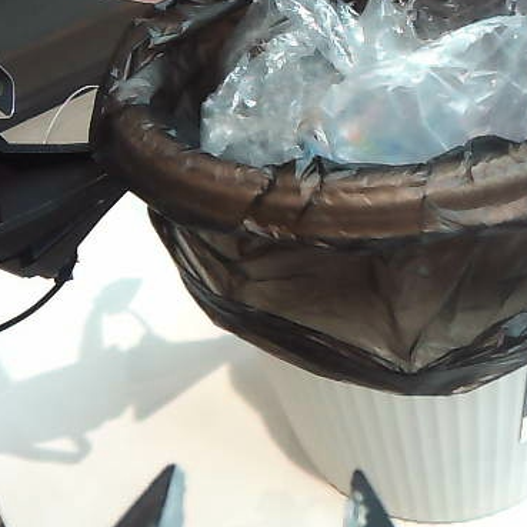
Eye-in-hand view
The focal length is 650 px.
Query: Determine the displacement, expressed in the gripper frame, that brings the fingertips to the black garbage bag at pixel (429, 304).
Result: You'd move 0.042 metres right, 0.050 metres down and 0.107 metres forward.
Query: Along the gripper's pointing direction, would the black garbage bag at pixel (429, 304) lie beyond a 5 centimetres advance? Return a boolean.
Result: true
